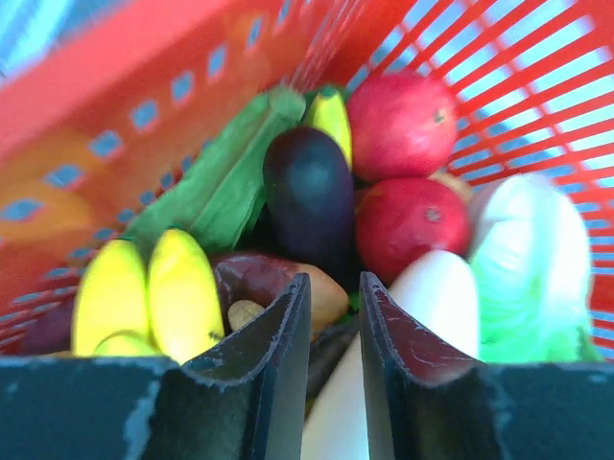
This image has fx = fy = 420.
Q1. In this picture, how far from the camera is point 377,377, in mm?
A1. about 84 millimeters

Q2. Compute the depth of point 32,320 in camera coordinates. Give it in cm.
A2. about 26.6 centimeters

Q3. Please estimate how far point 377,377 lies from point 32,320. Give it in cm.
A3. about 25.9 centimeters

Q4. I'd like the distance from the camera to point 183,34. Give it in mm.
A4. about 114 millimeters

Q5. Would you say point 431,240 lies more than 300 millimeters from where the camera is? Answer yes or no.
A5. no

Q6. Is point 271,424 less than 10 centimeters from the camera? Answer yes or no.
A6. yes

